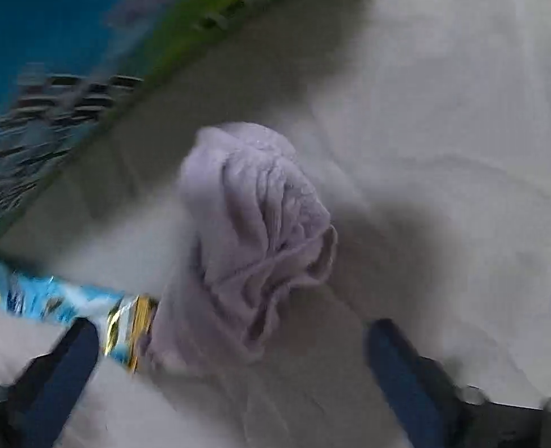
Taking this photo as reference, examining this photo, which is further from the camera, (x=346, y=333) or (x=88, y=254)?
(x=88, y=254)

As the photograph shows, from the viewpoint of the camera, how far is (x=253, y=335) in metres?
0.135

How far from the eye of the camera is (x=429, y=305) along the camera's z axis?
13.0 centimetres

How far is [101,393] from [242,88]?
0.691ft

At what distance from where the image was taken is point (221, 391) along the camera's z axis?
0.165 m

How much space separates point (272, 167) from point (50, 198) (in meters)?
0.132

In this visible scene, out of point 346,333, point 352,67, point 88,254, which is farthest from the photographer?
point 88,254

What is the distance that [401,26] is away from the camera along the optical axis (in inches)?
4.21

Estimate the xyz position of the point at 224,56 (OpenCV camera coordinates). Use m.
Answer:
(-0.019, -0.067, 0.126)

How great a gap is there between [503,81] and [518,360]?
12.2cm

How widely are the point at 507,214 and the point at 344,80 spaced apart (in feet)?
0.266

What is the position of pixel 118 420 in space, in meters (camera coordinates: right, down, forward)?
(-0.108, 0.141, 0.199)

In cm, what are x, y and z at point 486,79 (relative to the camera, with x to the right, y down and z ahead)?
(8.0, -5.3, 10.4)

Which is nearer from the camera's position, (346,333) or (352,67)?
(352,67)

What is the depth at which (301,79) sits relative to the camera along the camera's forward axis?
0.121 m

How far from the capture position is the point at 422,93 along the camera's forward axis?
112mm

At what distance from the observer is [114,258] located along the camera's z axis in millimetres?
162

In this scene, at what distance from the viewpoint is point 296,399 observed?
0.506 ft

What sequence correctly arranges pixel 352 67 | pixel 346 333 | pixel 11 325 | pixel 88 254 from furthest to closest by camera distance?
pixel 11 325
pixel 88 254
pixel 346 333
pixel 352 67

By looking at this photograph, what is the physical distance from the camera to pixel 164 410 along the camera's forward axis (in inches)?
7.13

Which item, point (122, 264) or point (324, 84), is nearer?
point (324, 84)

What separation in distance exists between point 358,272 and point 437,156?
5.4cm

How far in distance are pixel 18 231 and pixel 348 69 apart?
213 millimetres
